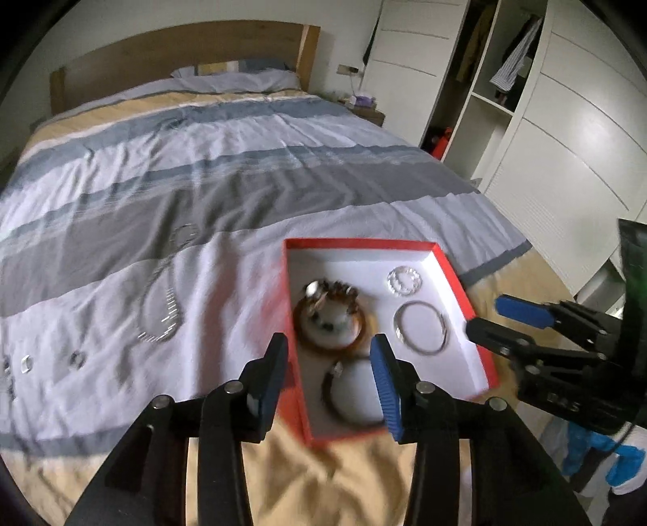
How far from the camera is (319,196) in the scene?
1.284 ft

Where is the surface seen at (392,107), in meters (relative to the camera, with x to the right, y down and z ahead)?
(0.458, -1.201, 1.442)

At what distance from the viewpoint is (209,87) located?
914 mm

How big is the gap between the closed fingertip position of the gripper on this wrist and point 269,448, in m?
0.117

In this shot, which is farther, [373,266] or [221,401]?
[373,266]

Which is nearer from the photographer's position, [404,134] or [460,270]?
[460,270]

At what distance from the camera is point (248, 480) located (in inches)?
5.45

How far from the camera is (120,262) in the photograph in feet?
0.771

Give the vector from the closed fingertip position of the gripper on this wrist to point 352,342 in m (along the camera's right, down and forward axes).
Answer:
(0.024, 0.031, 0.110)

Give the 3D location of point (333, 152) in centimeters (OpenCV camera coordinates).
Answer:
(1.3, -28.9, 53.8)

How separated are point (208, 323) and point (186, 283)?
64 millimetres

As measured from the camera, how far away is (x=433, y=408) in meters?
0.065

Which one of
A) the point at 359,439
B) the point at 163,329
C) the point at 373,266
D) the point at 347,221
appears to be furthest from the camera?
the point at 347,221

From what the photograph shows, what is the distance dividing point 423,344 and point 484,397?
0.337 ft

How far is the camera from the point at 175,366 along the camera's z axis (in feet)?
0.612

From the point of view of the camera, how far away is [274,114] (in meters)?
0.728

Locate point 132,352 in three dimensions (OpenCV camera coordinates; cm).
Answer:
(-19.1, 7.4, 17.9)

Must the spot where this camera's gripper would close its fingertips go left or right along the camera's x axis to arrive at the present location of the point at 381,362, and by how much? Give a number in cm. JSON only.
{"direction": "right", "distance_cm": 2.2}

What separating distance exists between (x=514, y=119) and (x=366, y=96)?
1113mm

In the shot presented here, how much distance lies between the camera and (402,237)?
362 millimetres

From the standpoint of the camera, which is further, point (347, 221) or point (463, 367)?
point (347, 221)

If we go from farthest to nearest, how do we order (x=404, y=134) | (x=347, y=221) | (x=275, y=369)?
(x=404, y=134), (x=347, y=221), (x=275, y=369)

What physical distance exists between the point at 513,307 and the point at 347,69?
2061 mm

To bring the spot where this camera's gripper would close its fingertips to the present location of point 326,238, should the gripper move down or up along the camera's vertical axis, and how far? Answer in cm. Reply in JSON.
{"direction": "up", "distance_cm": 7.6}

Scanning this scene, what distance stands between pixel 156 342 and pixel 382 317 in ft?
0.795

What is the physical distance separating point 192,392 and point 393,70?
1989mm

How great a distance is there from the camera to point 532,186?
851 mm
